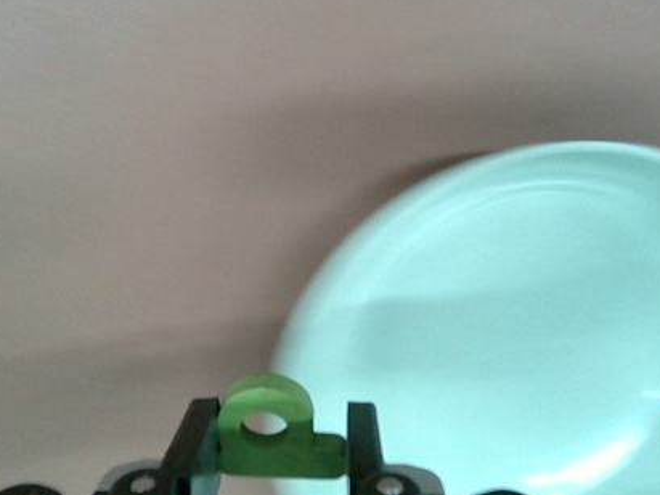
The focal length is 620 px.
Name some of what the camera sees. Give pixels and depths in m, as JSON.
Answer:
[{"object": "green plate", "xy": [562, 355], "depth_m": 0.245}]

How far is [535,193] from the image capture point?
219 mm

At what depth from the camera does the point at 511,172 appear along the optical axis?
0.681 feet

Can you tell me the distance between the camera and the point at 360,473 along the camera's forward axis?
12.7 centimetres

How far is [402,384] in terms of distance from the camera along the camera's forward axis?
0.24 m

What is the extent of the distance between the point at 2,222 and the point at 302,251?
0.10 meters

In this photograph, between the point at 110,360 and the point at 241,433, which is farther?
the point at 110,360

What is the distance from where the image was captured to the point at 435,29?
0.21 m

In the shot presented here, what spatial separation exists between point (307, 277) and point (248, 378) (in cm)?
7.7

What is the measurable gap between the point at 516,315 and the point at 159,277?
134 millimetres

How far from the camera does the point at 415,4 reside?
0.667 feet

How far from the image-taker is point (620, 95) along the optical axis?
21.9 cm

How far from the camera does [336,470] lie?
0.15 meters

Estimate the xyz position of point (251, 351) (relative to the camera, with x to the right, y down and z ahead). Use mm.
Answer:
(-30, 39, 238)

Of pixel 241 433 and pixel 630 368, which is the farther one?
pixel 630 368

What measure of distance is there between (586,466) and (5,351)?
235 millimetres

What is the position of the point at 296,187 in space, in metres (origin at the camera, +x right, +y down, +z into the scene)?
(-0.012, -0.021, 0.219)

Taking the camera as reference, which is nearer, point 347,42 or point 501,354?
point 347,42
